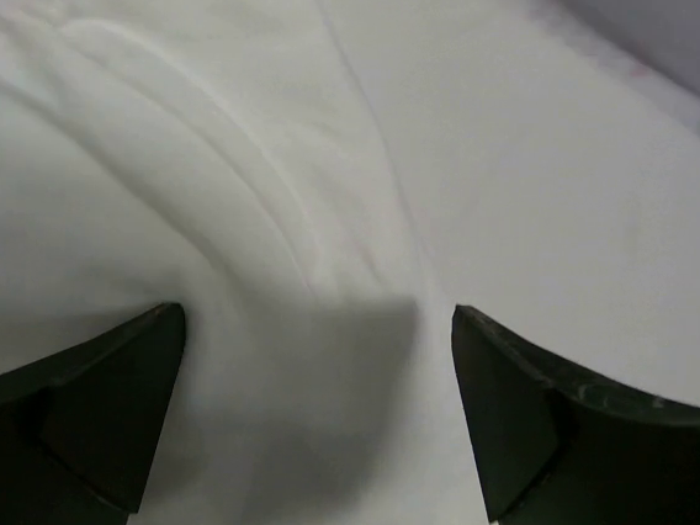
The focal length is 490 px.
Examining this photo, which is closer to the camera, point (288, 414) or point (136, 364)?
point (136, 364)

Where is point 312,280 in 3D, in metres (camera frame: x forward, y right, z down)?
(0.172, -0.013, 0.006)

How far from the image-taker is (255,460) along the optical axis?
0.168 metres

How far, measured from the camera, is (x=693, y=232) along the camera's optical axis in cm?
27.8

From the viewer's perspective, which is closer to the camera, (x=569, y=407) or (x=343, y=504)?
(x=569, y=407)

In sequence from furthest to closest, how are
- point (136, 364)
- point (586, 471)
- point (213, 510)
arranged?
1. point (213, 510)
2. point (136, 364)
3. point (586, 471)

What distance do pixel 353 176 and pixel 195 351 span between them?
82 mm

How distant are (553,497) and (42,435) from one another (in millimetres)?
86

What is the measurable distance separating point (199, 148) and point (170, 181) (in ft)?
0.045

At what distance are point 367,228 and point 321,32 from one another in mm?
70

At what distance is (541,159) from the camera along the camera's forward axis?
21.8 cm

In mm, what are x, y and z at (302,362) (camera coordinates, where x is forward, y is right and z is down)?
(174, -17, 36)

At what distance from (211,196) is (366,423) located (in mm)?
104

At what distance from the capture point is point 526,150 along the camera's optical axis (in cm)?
21.4

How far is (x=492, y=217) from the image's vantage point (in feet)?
0.684

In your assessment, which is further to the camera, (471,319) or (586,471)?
(471,319)

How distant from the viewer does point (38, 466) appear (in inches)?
3.04

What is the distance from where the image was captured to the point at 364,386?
18.7 centimetres

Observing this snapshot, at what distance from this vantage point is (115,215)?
0.461ft

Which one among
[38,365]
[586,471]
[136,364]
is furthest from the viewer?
[136,364]

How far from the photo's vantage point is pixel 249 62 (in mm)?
154

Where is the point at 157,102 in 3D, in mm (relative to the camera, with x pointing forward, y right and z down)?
(143, -58, -48)

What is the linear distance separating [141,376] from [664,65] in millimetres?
288
